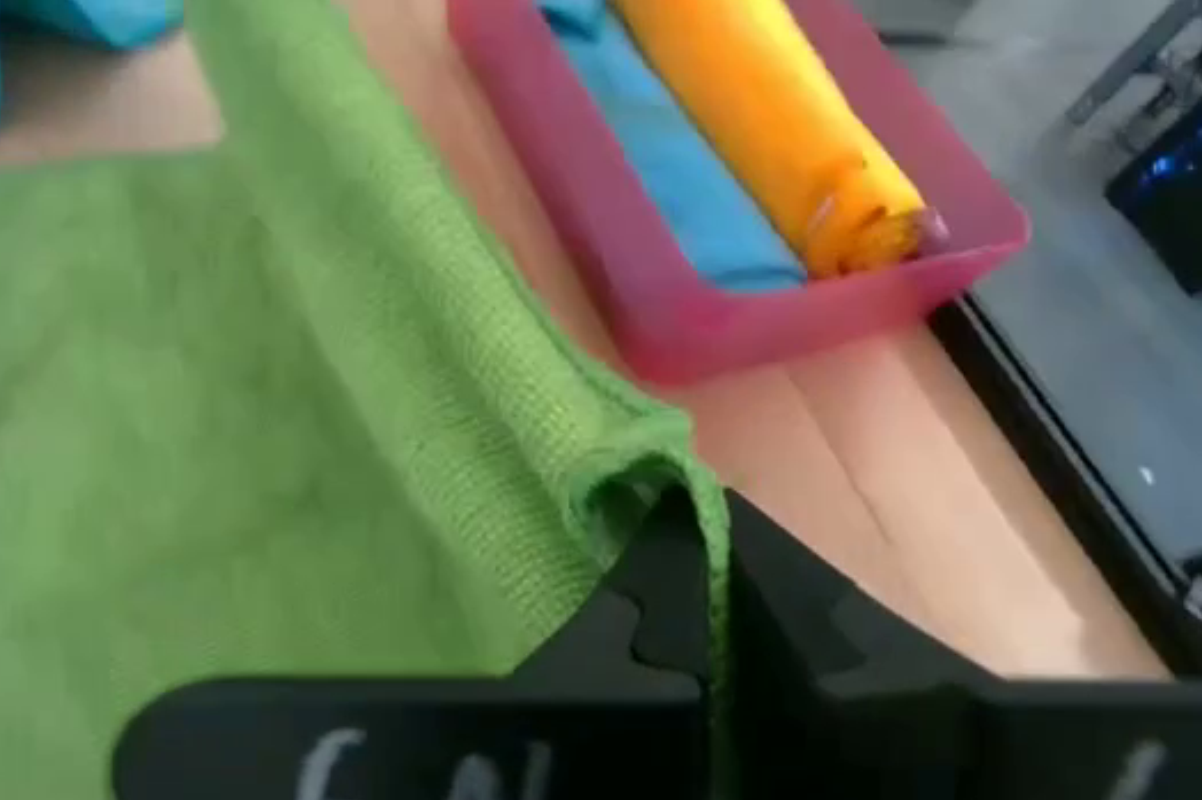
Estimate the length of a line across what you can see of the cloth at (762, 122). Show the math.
True size ≈ 5.7 cm
Edges: (722, 152), (830, 75)
Apparent size = √((830 - 722)² + (152 - 75)²) = 133 px
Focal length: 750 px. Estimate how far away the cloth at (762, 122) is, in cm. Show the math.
Depth = focal length · true size / apparent size = 750 · 5.7 / 133 = 32.1 cm
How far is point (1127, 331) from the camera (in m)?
2.049
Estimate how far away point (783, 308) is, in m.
0.266
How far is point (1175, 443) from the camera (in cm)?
185.1
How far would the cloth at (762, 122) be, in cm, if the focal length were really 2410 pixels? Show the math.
Depth = focal length · true size / apparent size = 2410 · 5.7 / 133 = 103.3 cm
